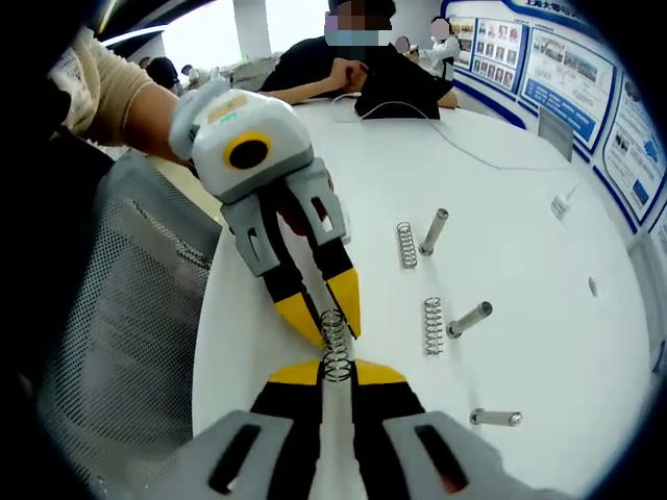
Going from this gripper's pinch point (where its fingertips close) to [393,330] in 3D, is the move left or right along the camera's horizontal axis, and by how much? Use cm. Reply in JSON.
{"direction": "right", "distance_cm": 4.5}

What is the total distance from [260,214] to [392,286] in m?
0.135

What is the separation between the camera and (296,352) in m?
0.173

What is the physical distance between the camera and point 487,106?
191.7cm

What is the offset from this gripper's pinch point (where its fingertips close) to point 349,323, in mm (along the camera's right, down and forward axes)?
(4, -17, 16)

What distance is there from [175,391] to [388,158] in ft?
1.434

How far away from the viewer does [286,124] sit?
0.335 feet

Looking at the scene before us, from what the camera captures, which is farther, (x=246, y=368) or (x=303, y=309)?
(x=246, y=368)

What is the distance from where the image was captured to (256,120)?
92 millimetres

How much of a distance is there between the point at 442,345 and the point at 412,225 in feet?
0.458

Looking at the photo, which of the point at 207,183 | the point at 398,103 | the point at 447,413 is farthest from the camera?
the point at 398,103

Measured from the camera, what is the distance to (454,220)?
0.826 feet

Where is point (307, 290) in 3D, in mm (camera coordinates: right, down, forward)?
(-28, 32, 206)

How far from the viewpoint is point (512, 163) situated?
355 millimetres

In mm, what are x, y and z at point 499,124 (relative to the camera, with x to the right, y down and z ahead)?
(584, -476, 520)

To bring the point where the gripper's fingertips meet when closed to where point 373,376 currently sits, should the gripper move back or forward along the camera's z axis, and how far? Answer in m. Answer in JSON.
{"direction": "back", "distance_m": 0.040}

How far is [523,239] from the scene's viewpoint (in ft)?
0.767

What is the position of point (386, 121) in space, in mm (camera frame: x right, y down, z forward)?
(112, -311, 429)

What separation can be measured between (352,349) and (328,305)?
4.6 cm

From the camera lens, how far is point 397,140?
14.62 inches

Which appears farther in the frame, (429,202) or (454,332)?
(429,202)

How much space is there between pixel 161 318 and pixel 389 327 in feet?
0.762

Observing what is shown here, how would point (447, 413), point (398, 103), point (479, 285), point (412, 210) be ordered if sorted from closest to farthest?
point (447, 413)
point (479, 285)
point (412, 210)
point (398, 103)

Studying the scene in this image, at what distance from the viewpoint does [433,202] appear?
27.0 centimetres

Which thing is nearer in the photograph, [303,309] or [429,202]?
[303,309]

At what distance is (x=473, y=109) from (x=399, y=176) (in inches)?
132.68

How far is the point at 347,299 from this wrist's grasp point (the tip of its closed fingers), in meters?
0.038
